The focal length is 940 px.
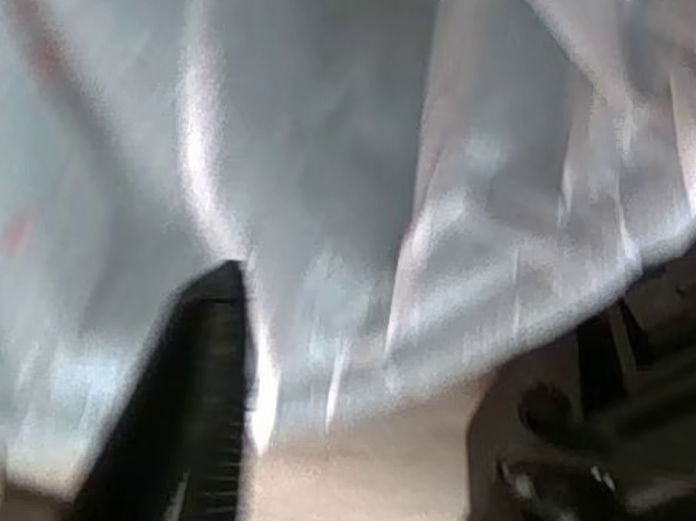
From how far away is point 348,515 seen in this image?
0.87 m

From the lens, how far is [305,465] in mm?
816

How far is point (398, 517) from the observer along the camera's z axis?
86.9 centimetres

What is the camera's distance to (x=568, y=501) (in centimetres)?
41.3

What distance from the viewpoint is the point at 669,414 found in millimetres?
401

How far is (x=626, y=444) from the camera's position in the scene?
40.7 cm
